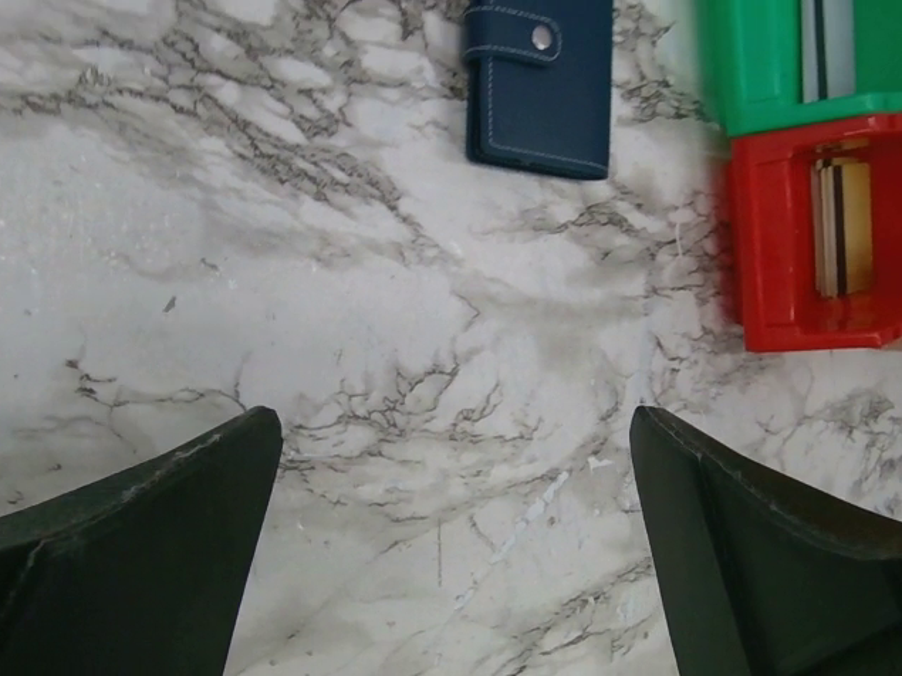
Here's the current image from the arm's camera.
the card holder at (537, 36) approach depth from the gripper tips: 18.7cm.
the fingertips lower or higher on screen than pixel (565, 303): Lower.
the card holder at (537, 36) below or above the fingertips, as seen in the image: Above.
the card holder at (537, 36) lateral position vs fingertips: Right 3.0cm.
